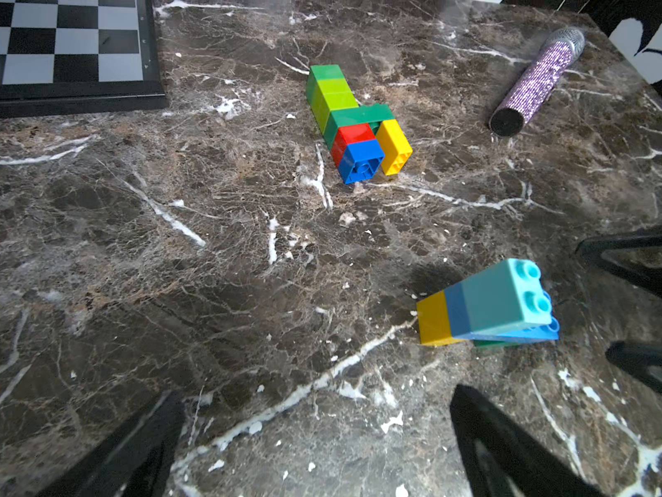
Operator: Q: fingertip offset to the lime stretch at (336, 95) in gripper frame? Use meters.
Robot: 0.024 metres to the right; 0.084 metres up; 0.239 metres forward
